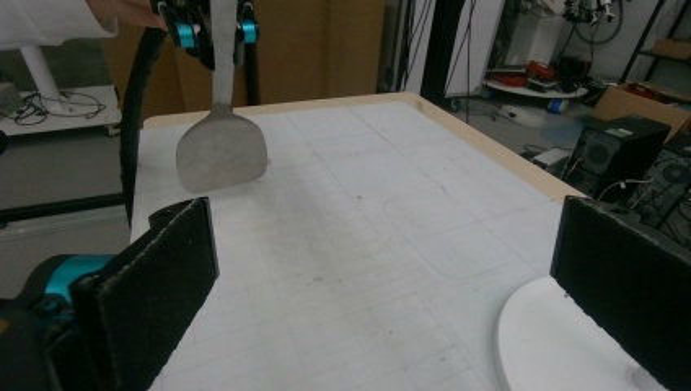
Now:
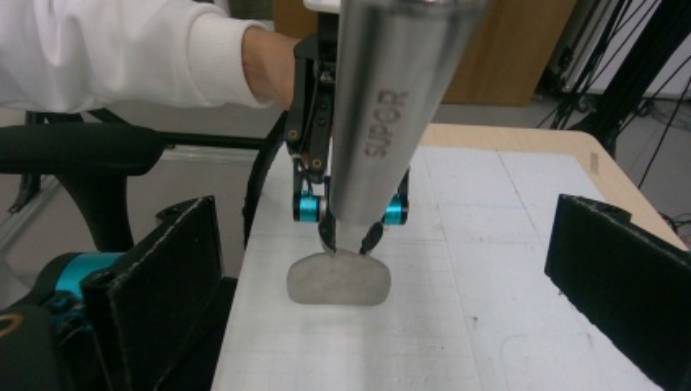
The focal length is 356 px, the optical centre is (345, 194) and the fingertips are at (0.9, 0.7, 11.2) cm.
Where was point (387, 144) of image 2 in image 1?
out of view
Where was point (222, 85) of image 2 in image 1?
[61, 9]
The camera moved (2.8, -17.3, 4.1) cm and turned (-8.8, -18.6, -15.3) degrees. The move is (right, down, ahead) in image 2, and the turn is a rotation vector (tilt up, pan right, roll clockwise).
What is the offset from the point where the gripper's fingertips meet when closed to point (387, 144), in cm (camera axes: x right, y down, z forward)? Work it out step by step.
Match in image 1: out of view, so can't triangulate
Depth by eye ~ 10.5 cm
Right of the camera = (x - centre x) * depth / focal length = (387 - 345) * 10.5 / 356 = 1.2 cm
Down from the camera = (y - centre y) * depth / focal length = (144 - 194) * 10.5 / 356 = -1.5 cm
Offset = (right, down, depth) - fingertips = (1.2, -1.5, 10.5) - (0.9, 0.7, 11.2) = (0.3, -2.2, -0.7) cm
Would closing now pinch that exact spot? no
